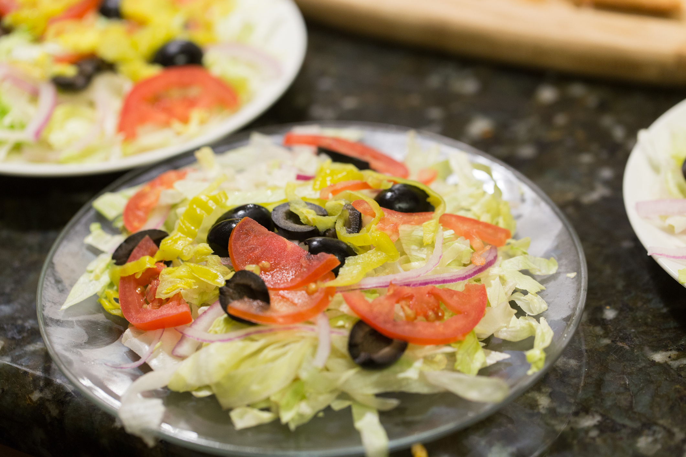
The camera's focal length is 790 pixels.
Between point (212,110) and the tomato wedge at pixel (420,305), the one more in the foreground is the tomato wedge at pixel (420,305).
Between the red onion slice at pixel (247,333) and point (564,165), the one more in the foreground is the red onion slice at pixel (247,333).
Between the shredded iceberg lettuce at pixel (91,281) and the lettuce leaf at pixel (470,386), the one more in the foreground is the lettuce leaf.
The depth of point (522,279) is 12.6in.
The camera is separated from point (321,228) by 12.6in.
